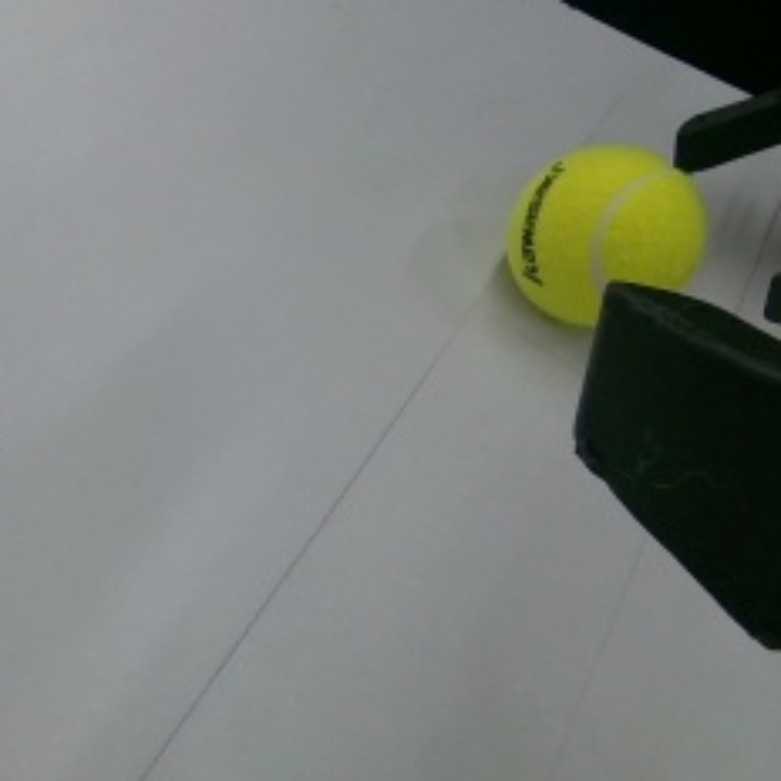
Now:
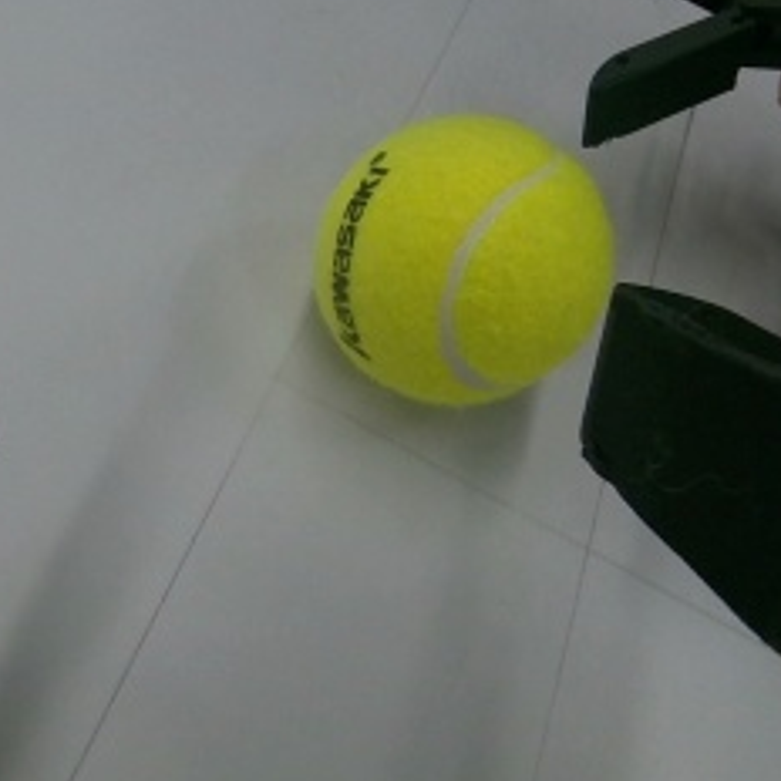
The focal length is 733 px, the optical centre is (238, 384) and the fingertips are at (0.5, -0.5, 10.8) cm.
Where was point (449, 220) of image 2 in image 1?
[600, 192]
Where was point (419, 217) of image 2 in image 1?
[582, 189]
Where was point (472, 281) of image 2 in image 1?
[614, 226]
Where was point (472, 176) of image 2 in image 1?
[617, 169]
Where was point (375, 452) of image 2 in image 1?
[537, 358]
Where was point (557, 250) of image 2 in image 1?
[668, 214]
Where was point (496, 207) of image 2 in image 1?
[631, 186]
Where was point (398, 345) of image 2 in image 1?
[563, 270]
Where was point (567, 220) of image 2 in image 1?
[676, 198]
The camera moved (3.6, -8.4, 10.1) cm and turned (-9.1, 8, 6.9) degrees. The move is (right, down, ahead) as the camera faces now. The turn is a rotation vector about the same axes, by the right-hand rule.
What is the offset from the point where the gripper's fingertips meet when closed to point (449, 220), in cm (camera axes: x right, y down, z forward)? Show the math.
Match in image 1: (600, 192)
Lens distortion: small
Without the rotation = (600, 192) rotated by (9.1, -8, -6.9) degrees = (465, 39)
Disparity in y = 39 − 220 = -181 px
Pixels from centre = 39 − 384 = -345 px
Depth = (focal length × move down − pixels from centre × move ahead) / disparity = (733 × (-8.4) − (-345) × 10.1) / (-181) = (-6157.2 − (-3484.5)) / (-181) = -2672.7 / (-181) = 14.8 cm
Right of the camera = (x − centre x) × depth / focal length = (449 − 238) × 14.8 / 733 = 4.3 cm
Down from the camera = (y − centre y) × depth / focal length = (220 − 384) × 14.8 / 733 = -3.3 cm
From the fingertips = (right, down, depth) − fingertips = (4.3, -3.3, 14.8) − (0.5, -0.5, 10.8) = (3.8, -2.8, 4.0) cm
Between the fingers? no
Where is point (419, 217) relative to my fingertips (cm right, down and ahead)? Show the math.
Match in image 1: (582, 189)
Lens distortion: small
Without the rotation = (582, 189) rotated by (9.1, -8, -6.9) degrees = (448, 37)
Disparity in y = 37 − 217 = -180 px
Pixels from centre = 37 − 384 = -347 px
Depth = (focal length × move down − pixels from centre × move ahead) / disparity = (733 × (-8.4) − (-347) × 10.1) / (-180) = (-6157.2 − (-3504.7)) / (-180) = -2652.5 / (-180) = 14.7 cm
Right of the camera = (x − centre x) × depth / focal length = (419 − 238) × 14.7 / 733 = 3.6 cm
Down from the camera = (y − centre y) × depth / focal length = (217 − 384) × 14.7 / 733 = -3.3 cm
From the fingertips = (right, down, depth) − fingertips = (3.6, -3.3, 14.7) − (0.5, -0.5, 10.8) = (3.1, -2.8, 3.9) cm
Between the fingers? no
